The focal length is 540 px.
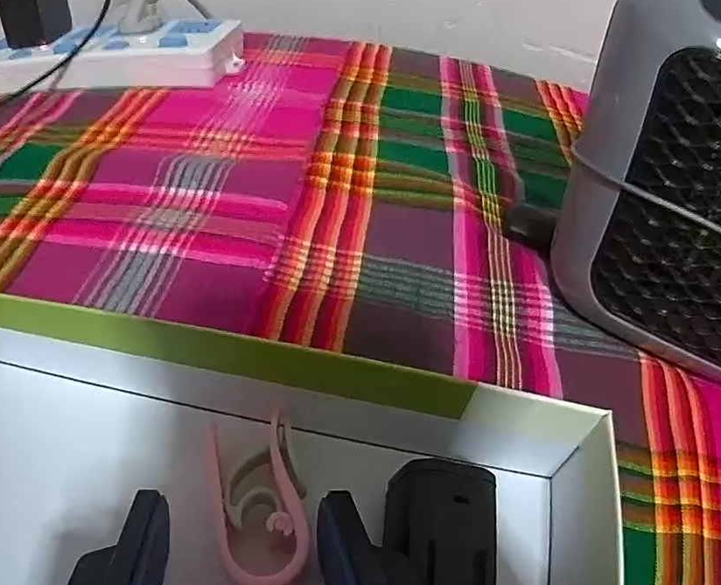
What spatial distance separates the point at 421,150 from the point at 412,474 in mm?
191

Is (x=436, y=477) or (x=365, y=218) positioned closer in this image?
(x=436, y=477)

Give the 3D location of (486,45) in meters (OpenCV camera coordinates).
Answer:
(0.124, -0.226, 0.449)

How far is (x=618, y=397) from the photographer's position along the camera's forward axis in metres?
0.174

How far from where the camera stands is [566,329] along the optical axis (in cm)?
19.1

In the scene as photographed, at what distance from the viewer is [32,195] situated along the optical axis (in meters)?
0.218

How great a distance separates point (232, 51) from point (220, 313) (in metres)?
0.235

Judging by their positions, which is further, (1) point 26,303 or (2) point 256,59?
(2) point 256,59

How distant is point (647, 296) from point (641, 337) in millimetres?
20

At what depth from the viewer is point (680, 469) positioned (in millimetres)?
154

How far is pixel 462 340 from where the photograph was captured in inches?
7.16

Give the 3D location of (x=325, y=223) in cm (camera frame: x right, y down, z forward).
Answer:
(-1.3, -2.8, 21.8)

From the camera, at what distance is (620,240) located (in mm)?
161

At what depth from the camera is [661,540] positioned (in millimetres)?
137

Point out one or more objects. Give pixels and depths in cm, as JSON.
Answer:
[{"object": "black block", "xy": [443, 511], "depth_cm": 11.5}]

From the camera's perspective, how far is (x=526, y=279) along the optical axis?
0.683ft

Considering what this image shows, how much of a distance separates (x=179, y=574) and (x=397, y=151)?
219 millimetres

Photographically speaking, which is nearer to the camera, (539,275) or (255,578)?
(255,578)
